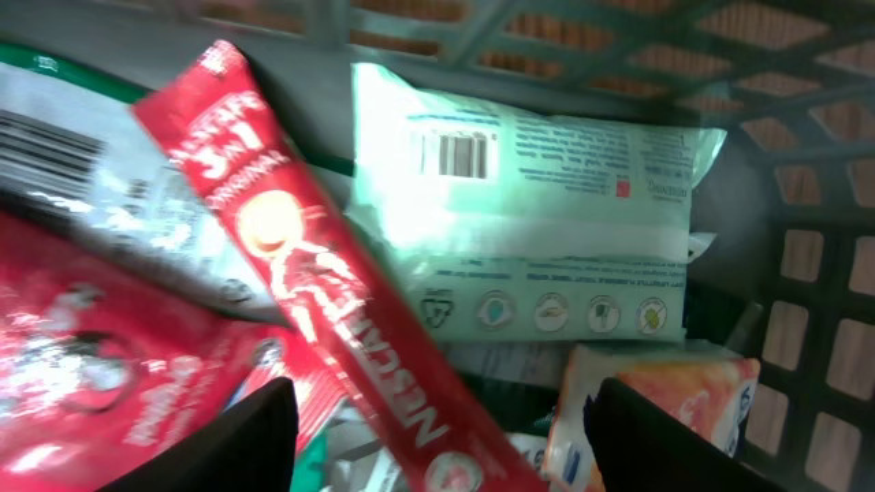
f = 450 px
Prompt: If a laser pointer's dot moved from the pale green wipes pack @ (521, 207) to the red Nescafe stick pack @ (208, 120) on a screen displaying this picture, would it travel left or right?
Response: Left

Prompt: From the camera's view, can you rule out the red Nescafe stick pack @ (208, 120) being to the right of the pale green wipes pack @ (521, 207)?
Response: Yes

